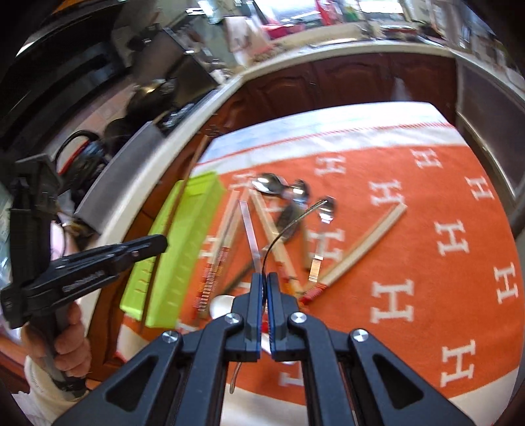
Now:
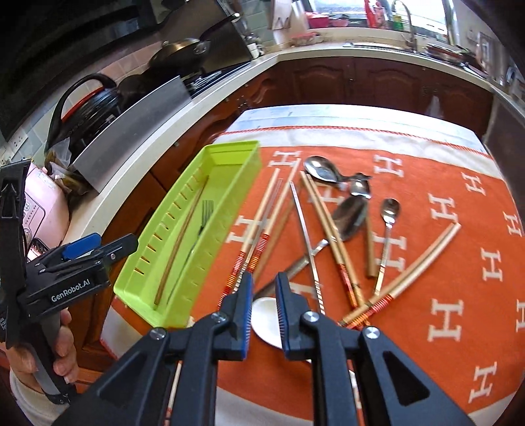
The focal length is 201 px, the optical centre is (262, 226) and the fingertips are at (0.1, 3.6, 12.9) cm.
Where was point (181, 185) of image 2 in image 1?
[162, 218]
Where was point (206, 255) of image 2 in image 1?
[184, 270]
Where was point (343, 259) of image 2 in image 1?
[282, 258]
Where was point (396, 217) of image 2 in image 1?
[333, 213]
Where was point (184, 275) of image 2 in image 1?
[167, 287]
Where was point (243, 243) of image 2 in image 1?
[209, 257]
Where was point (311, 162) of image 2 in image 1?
[259, 179]
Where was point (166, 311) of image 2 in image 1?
[155, 314]
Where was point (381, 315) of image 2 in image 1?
[317, 302]
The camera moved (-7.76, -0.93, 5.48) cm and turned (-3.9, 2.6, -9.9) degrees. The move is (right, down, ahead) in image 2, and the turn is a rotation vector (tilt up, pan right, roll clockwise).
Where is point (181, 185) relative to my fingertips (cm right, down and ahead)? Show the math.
In image 1: (162, 218)
Lens distortion: too large to triangulate
Depth by eye ≈ 31.1 cm
Right of the camera ≈ -13.6 cm
Down from the camera ≈ -6.7 cm
Offset = (right, down, depth) - fingertips = (-13.6, -6.7, 31.1) - (0.1, 3.6, 12.9) = (-13.7, -10.3, 18.2) cm
Would closing now pinch that exact spot? no
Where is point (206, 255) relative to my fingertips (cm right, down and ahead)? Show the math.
In image 1: (184, 270)
Lens distortion: too large to triangulate
Depth by eye ≈ 23.3 cm
Right of the camera ≈ -6.7 cm
Down from the camera ≈ 3.5 cm
Offset = (right, down, depth) - fingertips = (-6.7, 3.5, 23.3) - (0.1, 3.6, 12.9) = (-6.8, -0.1, 10.4) cm
Would closing now pinch that exact spot? no
